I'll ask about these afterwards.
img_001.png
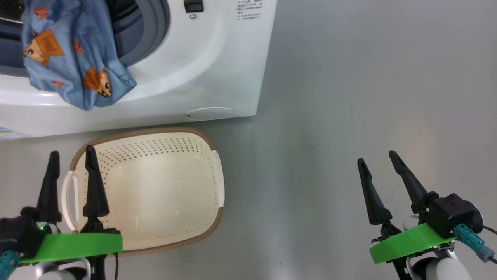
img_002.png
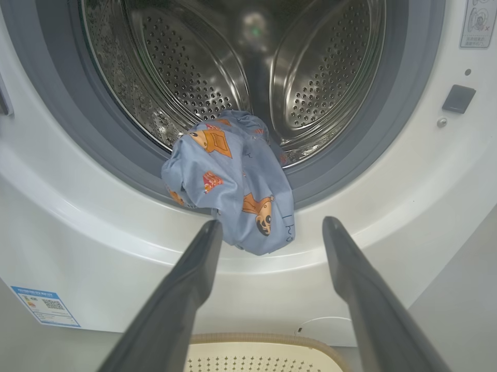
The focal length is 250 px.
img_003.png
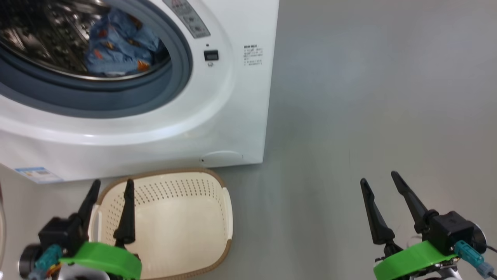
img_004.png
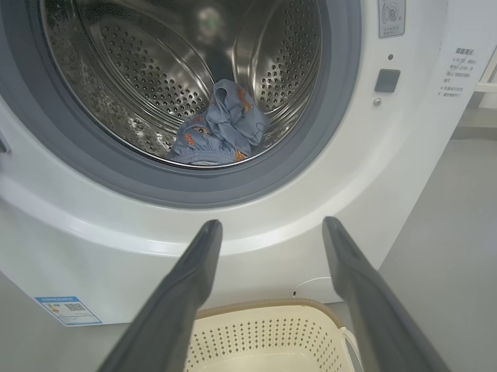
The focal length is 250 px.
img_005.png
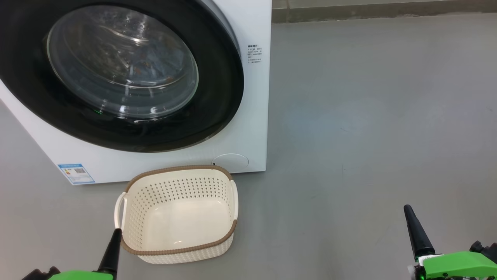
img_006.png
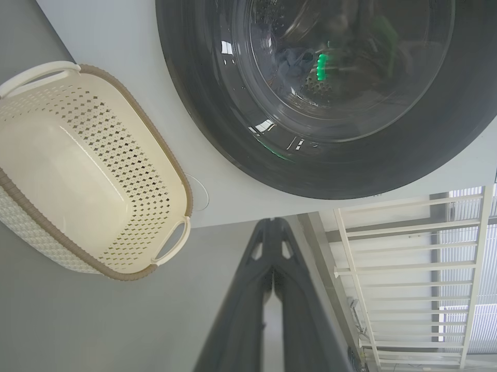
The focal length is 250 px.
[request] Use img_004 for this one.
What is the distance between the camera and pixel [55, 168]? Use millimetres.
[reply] 276
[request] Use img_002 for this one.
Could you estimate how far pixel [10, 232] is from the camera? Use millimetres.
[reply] 291
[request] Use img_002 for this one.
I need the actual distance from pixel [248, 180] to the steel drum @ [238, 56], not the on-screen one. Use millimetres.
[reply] 345
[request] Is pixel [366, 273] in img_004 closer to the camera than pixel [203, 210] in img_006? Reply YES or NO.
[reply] YES
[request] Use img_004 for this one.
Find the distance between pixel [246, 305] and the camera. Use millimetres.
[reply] 382
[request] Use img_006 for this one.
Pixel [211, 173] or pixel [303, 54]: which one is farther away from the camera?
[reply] pixel [211, 173]
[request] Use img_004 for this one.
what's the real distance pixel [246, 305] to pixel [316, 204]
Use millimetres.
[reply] 189
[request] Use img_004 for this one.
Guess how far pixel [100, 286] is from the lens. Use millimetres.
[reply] 393
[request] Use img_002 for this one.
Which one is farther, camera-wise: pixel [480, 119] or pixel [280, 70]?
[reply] pixel [280, 70]
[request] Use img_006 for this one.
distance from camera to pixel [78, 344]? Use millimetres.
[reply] 409
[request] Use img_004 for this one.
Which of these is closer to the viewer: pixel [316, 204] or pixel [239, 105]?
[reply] pixel [316, 204]
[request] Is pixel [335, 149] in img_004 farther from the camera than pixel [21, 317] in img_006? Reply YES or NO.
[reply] NO
